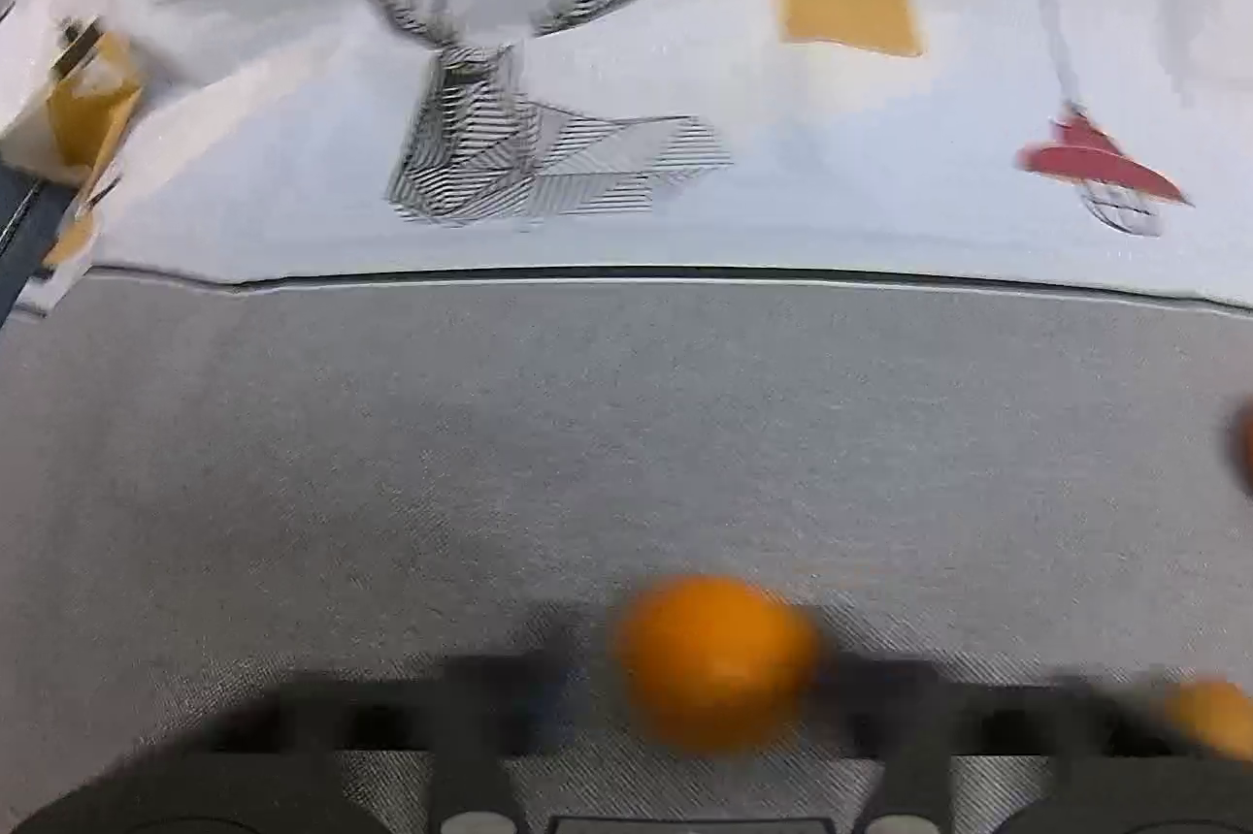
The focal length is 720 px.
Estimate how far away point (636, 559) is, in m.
0.172
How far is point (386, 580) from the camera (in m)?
0.169
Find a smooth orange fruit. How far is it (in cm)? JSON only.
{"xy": [716, 657], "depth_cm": 12.4}
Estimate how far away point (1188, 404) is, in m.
0.189
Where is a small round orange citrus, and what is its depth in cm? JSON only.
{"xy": [1212, 711], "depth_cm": 12.8}
